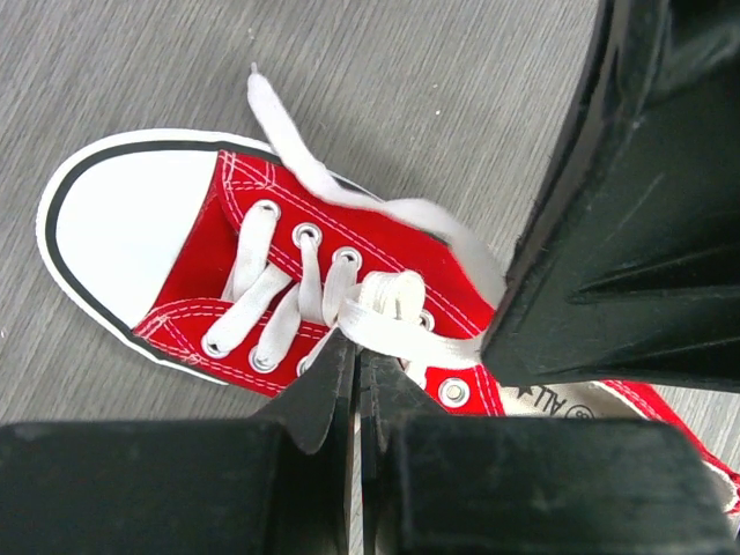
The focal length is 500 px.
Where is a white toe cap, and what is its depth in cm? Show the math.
Position in the image: (134, 199)
Edges: (88, 293), (158, 150)
Size in pixels = sqrt((158 - 88)**2 + (293 - 150)**2) = 159 px
Real size ~ 5.2 cm
Depth = focal length * real size / size in pixels = 500 * 5.2 / 159 = 16.4 cm
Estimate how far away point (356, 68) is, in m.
0.216
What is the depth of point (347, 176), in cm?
21.6
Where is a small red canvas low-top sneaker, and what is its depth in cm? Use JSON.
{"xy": [222, 251], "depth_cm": 16.9}
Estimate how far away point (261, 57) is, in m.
0.210
